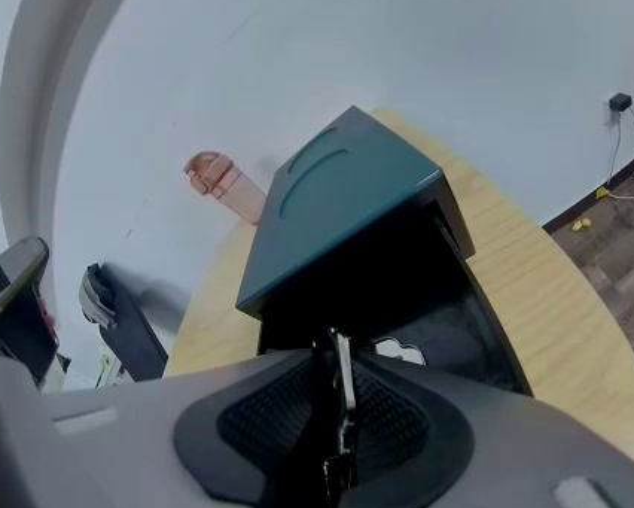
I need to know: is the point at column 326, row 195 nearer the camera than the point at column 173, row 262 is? yes
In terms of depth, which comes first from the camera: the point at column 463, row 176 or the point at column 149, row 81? the point at column 463, row 176
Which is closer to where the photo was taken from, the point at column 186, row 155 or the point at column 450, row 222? the point at column 450, row 222
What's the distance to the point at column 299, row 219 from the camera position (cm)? ~16.2 centimeters
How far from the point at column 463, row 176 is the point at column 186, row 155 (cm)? ~59.6 centimeters
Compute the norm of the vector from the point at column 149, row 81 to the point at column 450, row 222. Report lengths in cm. ~65.0 centimeters
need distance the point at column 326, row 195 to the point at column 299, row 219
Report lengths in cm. ~2.6 centimeters
